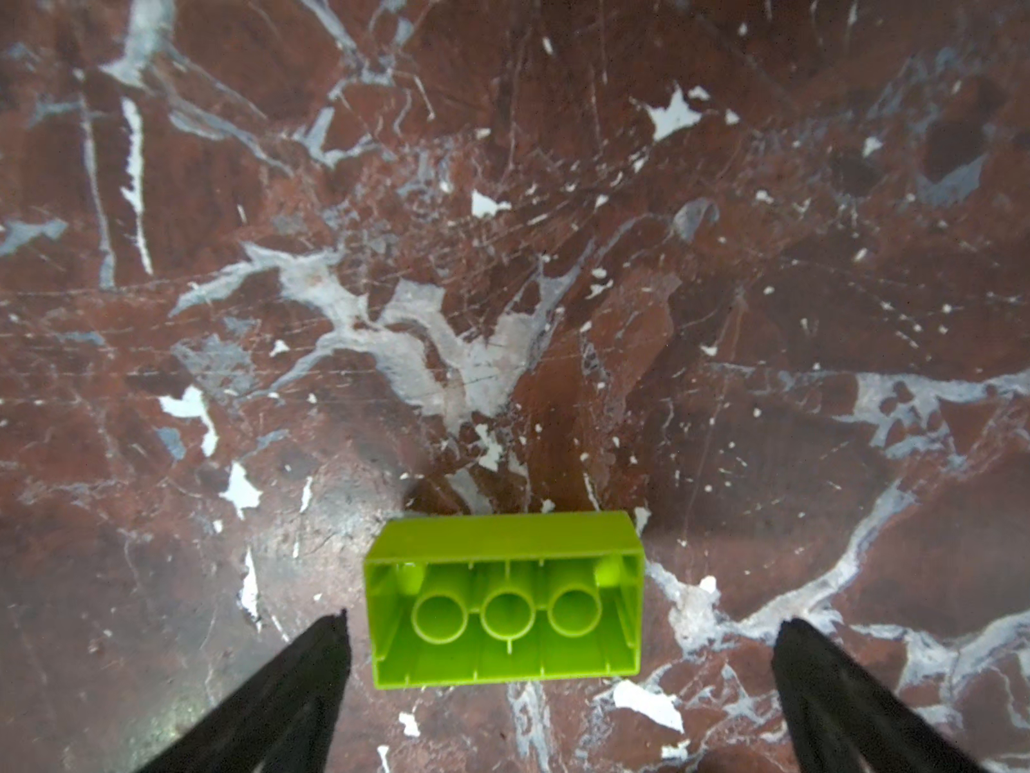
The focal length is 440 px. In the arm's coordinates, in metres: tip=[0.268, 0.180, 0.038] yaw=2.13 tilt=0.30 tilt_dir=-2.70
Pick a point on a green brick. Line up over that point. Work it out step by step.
Green brick: pixel (505, 599)
Where the gripper would land: (549, 607)
Gap right in the image ≈ -0.010 m
Gap up in the image ≈ 0.001 m
Image right, in the arm's axes = (cos(yaw), sin(yaw)) = (cos(2.13), sin(2.13)) = (-0.531, 0.848)
Image up, in the arm's axes = (-sin(yaw), cos(yaw)) = (-0.848, -0.531)
Move = gap right × image right + gap up × image up = -0.010 × (-0.531, 0.848) + 0.001 × (-0.848, -0.531) = (0.004, -0.009) m
New position = tip + move = (0.268, 0.180) + (0.004, -0.009) = (0.272, 0.171) m
Distance to move = √(0.004² + (-0.009)²) = 0.010 m
Lined up before the move (within 0.02 m)? 0.010 < 0.02, so yes
